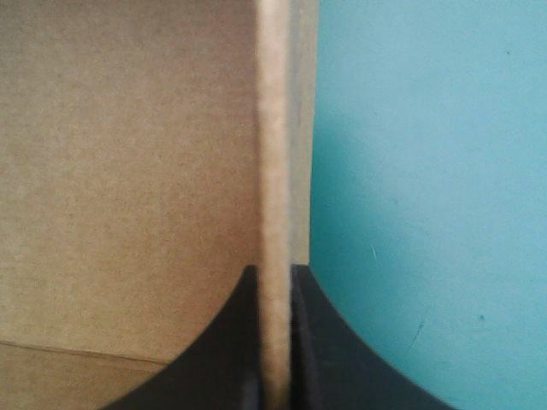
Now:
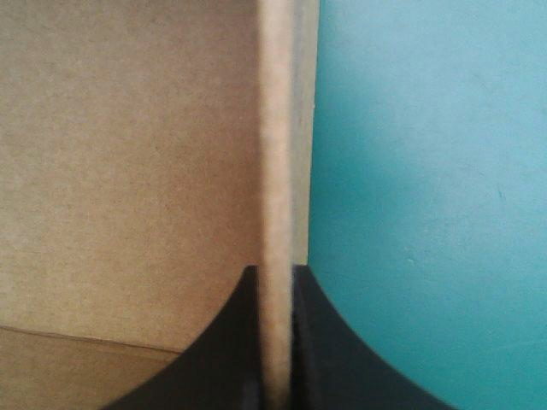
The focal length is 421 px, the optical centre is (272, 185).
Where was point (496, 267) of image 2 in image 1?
[377, 301]
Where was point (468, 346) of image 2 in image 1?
hidden
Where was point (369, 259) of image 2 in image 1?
hidden
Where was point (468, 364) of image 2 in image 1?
hidden
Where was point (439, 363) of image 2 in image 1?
hidden
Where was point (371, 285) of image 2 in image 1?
hidden
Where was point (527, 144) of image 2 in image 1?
[392, 221]
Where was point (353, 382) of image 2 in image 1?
on the gripper
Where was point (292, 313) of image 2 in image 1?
on the gripper
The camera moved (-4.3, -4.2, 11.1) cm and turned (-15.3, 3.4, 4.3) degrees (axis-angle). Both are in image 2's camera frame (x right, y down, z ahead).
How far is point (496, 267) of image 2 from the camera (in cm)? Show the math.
In image 1: (377, 301)
Lens distortion: small
With the camera's turn undone = (377, 301) rotated by (15.3, -3.4, -4.3) degrees = (352, 178)
Shift in x = 352 - 496 = -144 px
Pixels from centre = 352 - 272 = 80 px
Depth = (focal length * move right - pixels from centre * move ahead) / shift = (421 * (-4.3) - 80 * 11.1) / (-144) = (-1810.3 - 888) / (-144) = -2698.3 / (-144) = 18.7 cm
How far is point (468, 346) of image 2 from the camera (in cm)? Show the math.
In image 1: hidden, so can't triangulate
Estimated depth: about 19.7 cm
